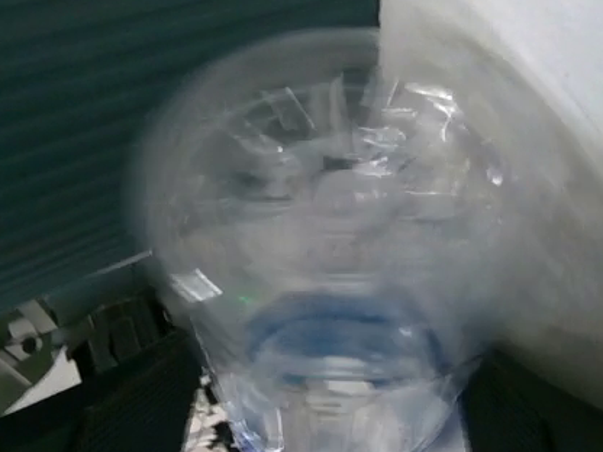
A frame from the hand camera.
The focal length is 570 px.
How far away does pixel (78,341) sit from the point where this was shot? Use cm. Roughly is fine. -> Maybe 47 centimetres.
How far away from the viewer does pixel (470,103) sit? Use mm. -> About 104 millimetres.
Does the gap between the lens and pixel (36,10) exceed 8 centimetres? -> yes
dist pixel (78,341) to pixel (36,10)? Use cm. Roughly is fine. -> Somewhere around 40 centimetres.
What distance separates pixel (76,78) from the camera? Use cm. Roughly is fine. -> I'd say 12 centimetres.
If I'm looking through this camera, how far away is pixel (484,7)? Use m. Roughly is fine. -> It's roughly 0.09 metres from the lens.
